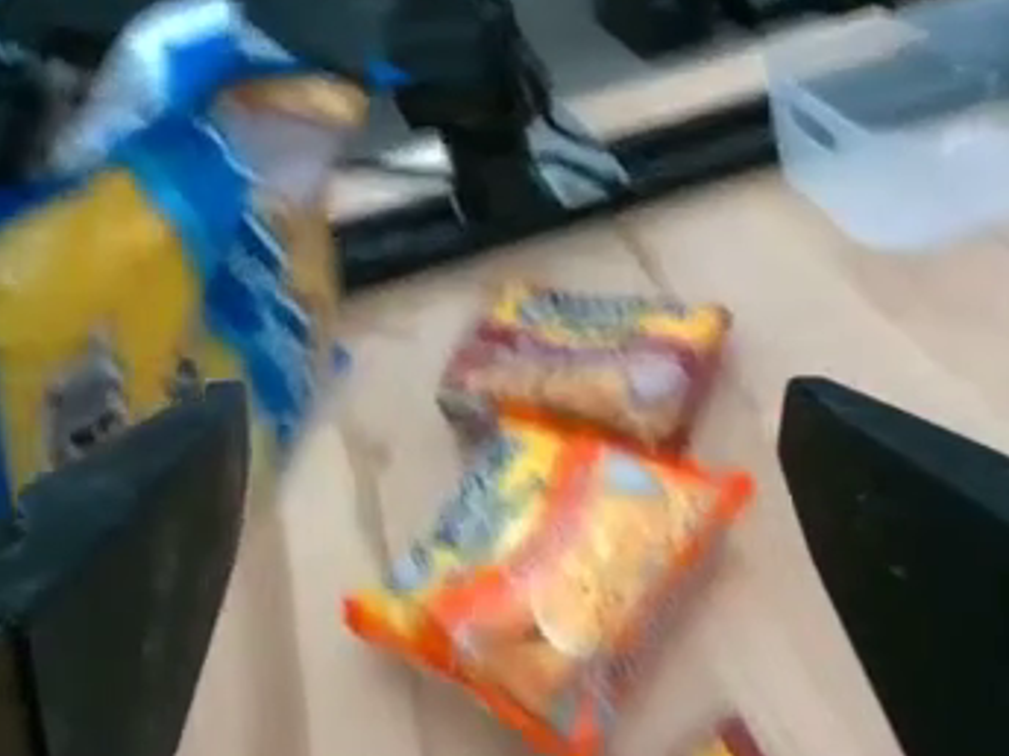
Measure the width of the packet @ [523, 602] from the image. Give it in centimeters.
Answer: 10.1cm
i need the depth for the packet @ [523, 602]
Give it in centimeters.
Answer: 35.5cm
